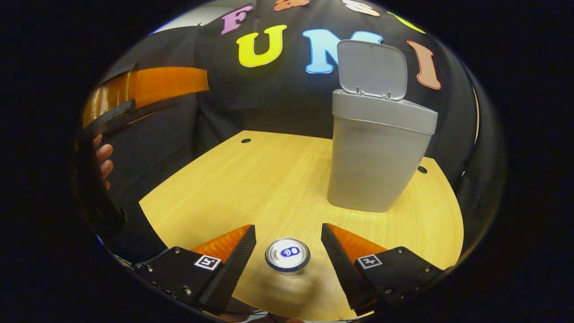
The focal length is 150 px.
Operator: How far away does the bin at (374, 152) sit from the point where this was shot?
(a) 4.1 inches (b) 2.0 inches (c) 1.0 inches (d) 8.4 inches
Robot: (d)
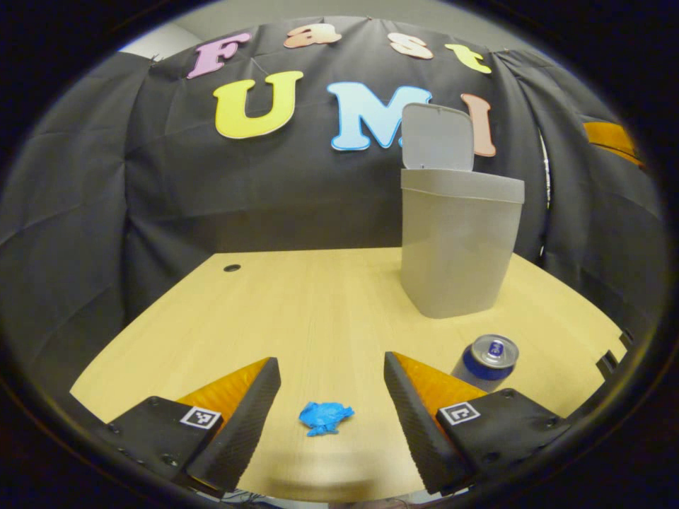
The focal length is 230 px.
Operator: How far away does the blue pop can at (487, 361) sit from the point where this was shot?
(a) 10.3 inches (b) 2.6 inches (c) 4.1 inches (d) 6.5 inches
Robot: (d)
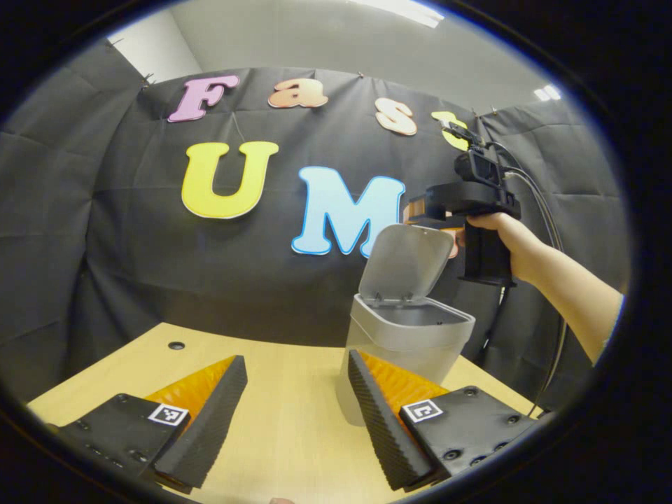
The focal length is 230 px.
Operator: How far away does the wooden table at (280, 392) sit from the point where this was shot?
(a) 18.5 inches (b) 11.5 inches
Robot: (a)
